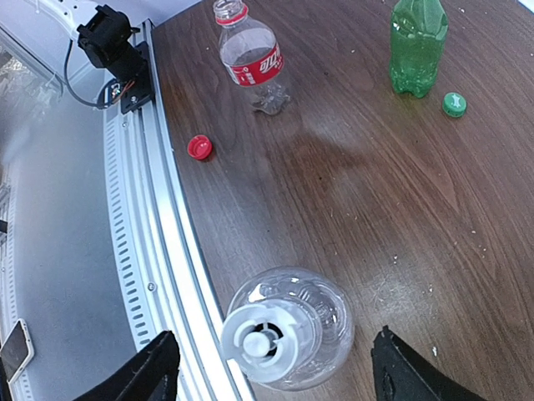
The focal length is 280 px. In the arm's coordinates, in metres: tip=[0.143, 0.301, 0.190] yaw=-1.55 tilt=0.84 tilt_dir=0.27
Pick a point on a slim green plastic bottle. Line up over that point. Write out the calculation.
Slim green plastic bottle: pixel (420, 22)
Where the gripper would land: (275, 350)
Gap right in the image ≈ 0.130 m
Gap up in the image ≈ 0.242 m
Image right, in the arm's axes = (cos(yaw), sin(yaw)) = (cos(-1.55), sin(-1.55)) = (0.021, -1.000)
Image up, in the arm's axes = (-sin(yaw), cos(yaw)) = (1.000, 0.021)
Move = gap right · image right + gap up · image up = 0.130 · (0.021, -1.000) + 0.242 · (1.000, 0.021) = (0.245, -0.125) m
New position = tip + move = (0.143, 0.301) + (0.245, -0.125) = (0.388, 0.176) m
Length of the move = √(0.245² + (-0.125)²) = 0.275 m
Lined up already (within 0.02 m)? 0.275 ≥ 0.02, so no
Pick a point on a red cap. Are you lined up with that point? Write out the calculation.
Red cap: pixel (198, 148)
Where the gripper would land: (275, 350)
Gap right in the image ≈ -0.143 m
Gap up in the image ≈ 0.213 m
Image right, in the arm's axes = (cos(yaw), sin(yaw)) = (cos(-1.55), sin(-1.55)) = (0.021, -1.000)
Image up, in the arm's axes = (-sin(yaw), cos(yaw)) = (1.000, 0.021)
Move = gap right · image right + gap up · image up = -0.143 · (0.021, -1.000) + 0.213 · (1.000, 0.021) = (0.210, 0.147) m
New position = tip + move = (0.143, 0.301) + (0.210, 0.147) = (0.353, 0.448) m
Length of the move = √(0.210² + 0.147²) = 0.256 m
Lined up (within 0.02 m)? 0.256 ≥ 0.02, so no
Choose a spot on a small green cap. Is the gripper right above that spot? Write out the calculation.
Small green cap: pixel (455, 104)
Where the gripper would land: (275, 350)
Gap right in the image ≈ 0.181 m
Gap up in the image ≈ 0.218 m
Image right, in the arm's axes = (cos(yaw), sin(yaw)) = (cos(-1.55), sin(-1.55)) = (0.021, -1.000)
Image up, in the arm's axes = (-sin(yaw), cos(yaw)) = (1.000, 0.021)
Move = gap right · image right + gap up · image up = 0.181 · (0.021, -1.000) + 0.218 · (1.000, 0.021) = (0.222, -0.176) m
New position = tip + move = (0.143, 0.301) + (0.222, -0.176) = (0.365, 0.125) m
Length of the move = √(0.222² + (-0.176)²) = 0.283 m
Lined up (within 0.02 m)? 0.283 ≥ 0.02, so no
